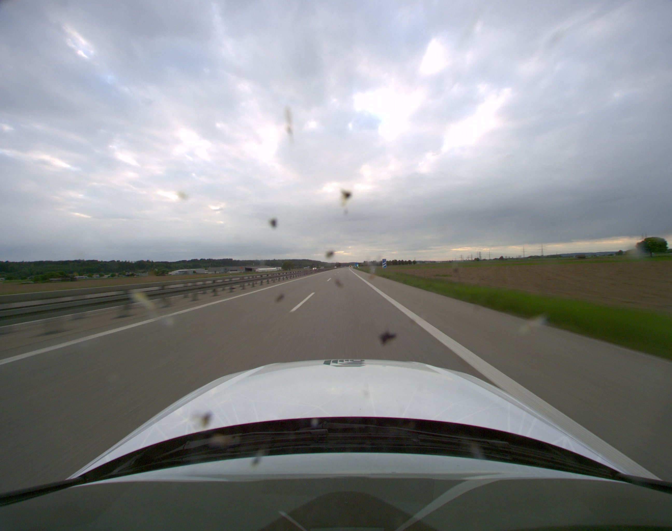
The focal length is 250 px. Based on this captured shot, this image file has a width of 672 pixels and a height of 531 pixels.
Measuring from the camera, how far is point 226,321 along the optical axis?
23.8ft

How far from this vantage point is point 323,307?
31.5 ft

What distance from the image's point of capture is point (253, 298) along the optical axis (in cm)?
1253

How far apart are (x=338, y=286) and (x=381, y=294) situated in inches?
263

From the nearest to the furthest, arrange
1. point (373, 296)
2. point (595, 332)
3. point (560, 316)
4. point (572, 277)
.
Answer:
1. point (595, 332)
2. point (560, 316)
3. point (373, 296)
4. point (572, 277)

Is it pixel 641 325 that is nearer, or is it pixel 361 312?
pixel 641 325

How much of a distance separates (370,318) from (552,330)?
4.23 metres

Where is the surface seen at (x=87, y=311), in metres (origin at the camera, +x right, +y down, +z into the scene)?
(-6.94, 1.27, 6.88)

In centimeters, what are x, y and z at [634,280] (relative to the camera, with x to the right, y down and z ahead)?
(3088, 176, 2643)

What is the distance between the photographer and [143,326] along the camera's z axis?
22.2ft

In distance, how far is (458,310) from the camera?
841 centimetres

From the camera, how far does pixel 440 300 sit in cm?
1067

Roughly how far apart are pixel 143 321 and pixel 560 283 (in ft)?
116

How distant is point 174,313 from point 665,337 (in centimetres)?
1196

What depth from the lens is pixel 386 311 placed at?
8.47 m

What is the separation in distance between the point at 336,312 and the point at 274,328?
254cm

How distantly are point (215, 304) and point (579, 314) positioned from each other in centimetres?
1211

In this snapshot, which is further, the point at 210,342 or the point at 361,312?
the point at 361,312

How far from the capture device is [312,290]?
53.3 feet

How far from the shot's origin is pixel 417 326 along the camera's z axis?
20.6ft

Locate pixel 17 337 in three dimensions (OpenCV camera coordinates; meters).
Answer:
(-8.16, 1.83, 6.35)

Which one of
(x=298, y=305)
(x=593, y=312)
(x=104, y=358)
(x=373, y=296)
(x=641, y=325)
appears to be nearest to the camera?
(x=104, y=358)

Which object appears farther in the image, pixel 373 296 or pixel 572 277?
pixel 572 277
